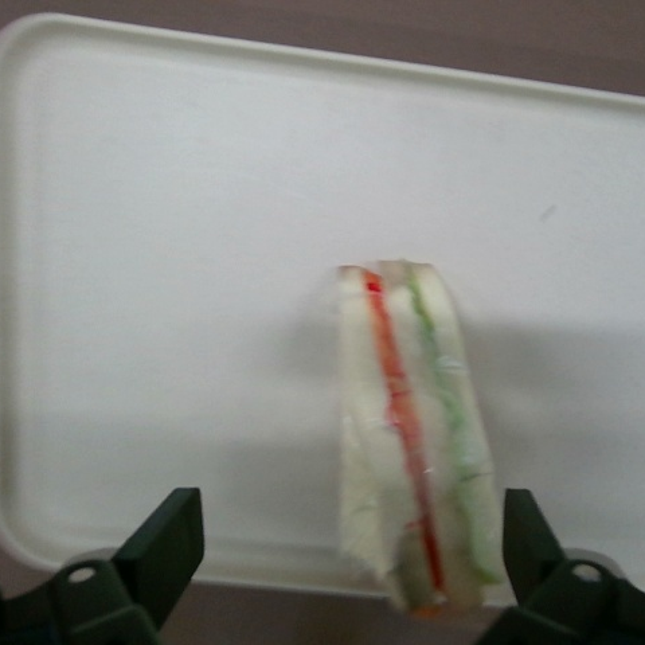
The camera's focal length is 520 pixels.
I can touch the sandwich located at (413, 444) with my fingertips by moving 2 centimetres right, 0 centimetres up and 4 centimetres forward.
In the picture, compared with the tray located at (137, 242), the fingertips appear lower.
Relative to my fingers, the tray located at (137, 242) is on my left.
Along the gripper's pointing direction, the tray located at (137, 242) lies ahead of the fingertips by 10 centimetres.
